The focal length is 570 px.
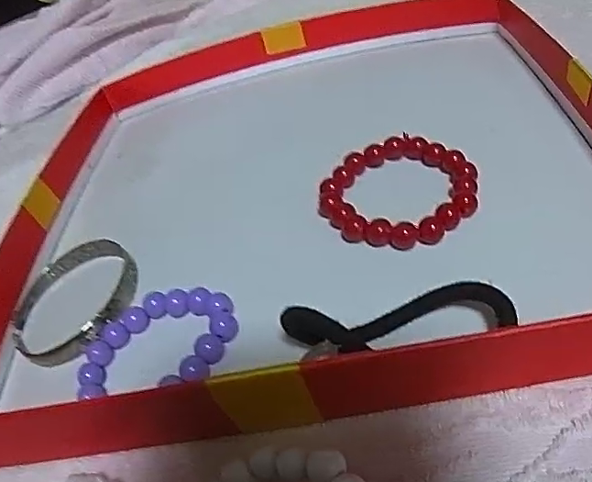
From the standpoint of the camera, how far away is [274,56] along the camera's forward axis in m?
0.353

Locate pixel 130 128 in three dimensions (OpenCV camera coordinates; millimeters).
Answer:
(-107, -76, 352)

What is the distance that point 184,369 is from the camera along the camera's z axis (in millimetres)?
175

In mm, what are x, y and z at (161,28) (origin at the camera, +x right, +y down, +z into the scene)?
(-149, -237, 579)

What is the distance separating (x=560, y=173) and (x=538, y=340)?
105 mm

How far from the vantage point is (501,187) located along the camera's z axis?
0.211m

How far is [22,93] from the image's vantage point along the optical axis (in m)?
0.554

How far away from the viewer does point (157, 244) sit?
24.1cm

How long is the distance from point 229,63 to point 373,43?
9.2cm

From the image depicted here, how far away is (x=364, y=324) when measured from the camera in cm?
17.0

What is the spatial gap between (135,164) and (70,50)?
32.6 centimetres

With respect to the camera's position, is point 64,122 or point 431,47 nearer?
point 431,47

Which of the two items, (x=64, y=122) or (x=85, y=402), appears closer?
(x=85, y=402)

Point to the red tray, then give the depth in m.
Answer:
(262, 405), 0.148 m

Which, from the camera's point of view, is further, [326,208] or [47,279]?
[47,279]

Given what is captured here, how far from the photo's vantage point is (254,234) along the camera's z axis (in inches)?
8.86

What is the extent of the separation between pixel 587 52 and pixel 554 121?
11.6 cm

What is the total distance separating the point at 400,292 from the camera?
182 millimetres
